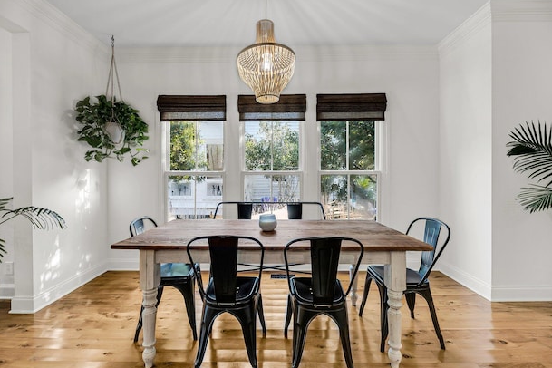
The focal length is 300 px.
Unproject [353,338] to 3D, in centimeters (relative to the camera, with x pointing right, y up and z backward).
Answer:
(58, -116, -229)

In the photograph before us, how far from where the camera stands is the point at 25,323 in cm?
251

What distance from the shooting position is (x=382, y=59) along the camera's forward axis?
3.81 metres

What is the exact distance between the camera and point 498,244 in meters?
2.96

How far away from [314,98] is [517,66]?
2038mm

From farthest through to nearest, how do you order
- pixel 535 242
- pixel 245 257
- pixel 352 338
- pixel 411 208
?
pixel 411 208 → pixel 535 242 → pixel 352 338 → pixel 245 257

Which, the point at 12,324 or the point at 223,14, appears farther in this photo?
the point at 223,14

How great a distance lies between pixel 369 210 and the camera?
392 centimetres

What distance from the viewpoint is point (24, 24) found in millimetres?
2635

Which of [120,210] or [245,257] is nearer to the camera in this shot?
[245,257]

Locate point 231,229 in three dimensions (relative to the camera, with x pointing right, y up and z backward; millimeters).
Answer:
(-357, -367, -2448)

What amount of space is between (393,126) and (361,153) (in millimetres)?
515

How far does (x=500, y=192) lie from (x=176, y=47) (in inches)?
155

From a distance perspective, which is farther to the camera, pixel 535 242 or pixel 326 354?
pixel 535 242

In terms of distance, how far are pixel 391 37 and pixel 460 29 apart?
2.33 ft

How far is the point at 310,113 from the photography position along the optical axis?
3833mm

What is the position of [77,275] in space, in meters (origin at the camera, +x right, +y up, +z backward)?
(-2.16, -0.99, -3.30)

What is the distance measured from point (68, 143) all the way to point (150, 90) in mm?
1175

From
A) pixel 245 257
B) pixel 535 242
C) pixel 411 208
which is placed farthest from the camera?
pixel 411 208

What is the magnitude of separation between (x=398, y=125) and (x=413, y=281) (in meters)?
2.26

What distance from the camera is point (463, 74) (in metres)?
3.36

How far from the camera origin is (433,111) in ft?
12.5

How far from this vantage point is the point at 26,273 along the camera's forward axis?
8.89 ft
